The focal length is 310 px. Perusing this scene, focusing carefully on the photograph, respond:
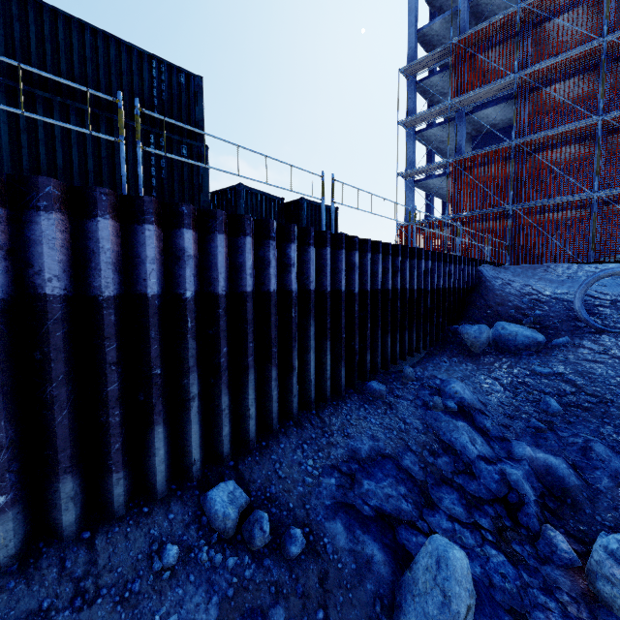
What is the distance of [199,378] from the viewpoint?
4.60 metres

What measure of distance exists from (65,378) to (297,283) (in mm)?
3830

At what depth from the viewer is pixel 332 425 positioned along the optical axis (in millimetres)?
6148

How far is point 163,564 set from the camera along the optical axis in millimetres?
3627

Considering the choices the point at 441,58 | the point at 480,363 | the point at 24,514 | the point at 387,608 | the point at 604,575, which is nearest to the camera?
the point at 24,514

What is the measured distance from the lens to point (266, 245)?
211 inches

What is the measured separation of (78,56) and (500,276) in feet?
52.8

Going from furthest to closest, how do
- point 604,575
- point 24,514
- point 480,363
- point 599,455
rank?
1. point 480,363
2. point 599,455
3. point 604,575
4. point 24,514

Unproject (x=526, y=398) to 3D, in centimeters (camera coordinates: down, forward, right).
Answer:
(228, 796, 556)

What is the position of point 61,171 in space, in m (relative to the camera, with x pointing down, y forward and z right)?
(-2.76, 6.20, -4.97)

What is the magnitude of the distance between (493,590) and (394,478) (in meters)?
1.81

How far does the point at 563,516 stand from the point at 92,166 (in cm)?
1121

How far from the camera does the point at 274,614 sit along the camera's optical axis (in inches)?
142

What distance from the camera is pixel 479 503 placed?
5430 mm

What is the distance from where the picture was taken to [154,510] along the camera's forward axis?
407cm

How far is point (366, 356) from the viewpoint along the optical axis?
768 centimetres

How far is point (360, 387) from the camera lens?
24.4 ft

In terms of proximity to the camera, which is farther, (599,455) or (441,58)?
(441,58)

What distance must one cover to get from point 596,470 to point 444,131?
27055 millimetres

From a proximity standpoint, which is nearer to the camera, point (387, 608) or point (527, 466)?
point (387, 608)

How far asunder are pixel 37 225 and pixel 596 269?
804 inches

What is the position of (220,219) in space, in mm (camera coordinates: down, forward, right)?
(-1359, 4652, -1345)

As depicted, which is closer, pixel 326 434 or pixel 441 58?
pixel 326 434
